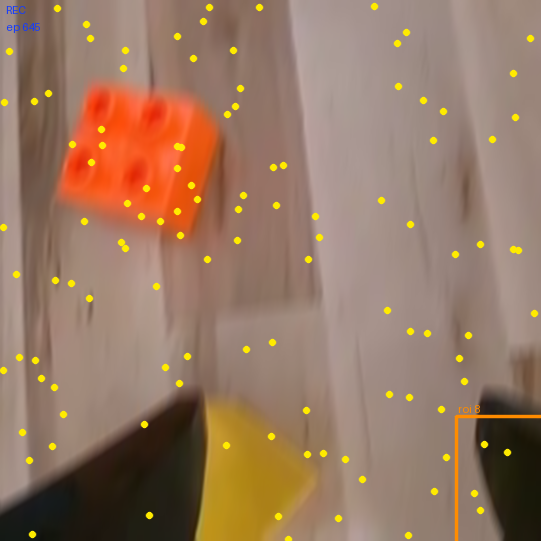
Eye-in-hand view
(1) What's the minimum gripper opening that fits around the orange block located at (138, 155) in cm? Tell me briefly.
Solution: About 3.6 cm.
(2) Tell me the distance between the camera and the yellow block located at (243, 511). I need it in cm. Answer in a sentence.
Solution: I'd estimate 12.8 cm.
